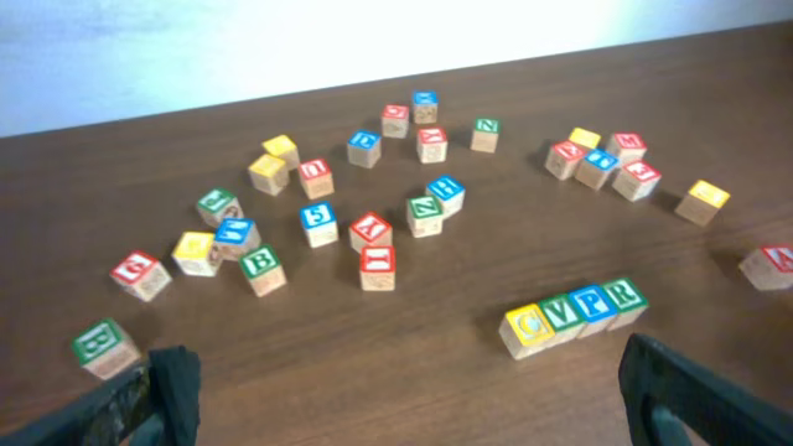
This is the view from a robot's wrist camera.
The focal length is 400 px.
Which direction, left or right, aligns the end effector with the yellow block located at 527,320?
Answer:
That's right.
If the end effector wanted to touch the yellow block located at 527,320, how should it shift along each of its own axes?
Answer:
Go 10.8 centimeters right, 14.4 centimeters down and 19.1 centimeters forward.
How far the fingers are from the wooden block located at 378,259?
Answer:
roughly 27.5 centimeters
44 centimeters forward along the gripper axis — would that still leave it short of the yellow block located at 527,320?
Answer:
no
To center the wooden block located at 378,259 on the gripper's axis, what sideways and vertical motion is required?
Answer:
You'd move 1.7 centimeters left and 12.0 centimeters down.
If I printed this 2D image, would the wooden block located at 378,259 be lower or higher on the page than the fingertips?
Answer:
The wooden block located at 378,259 is higher in the 2D image.
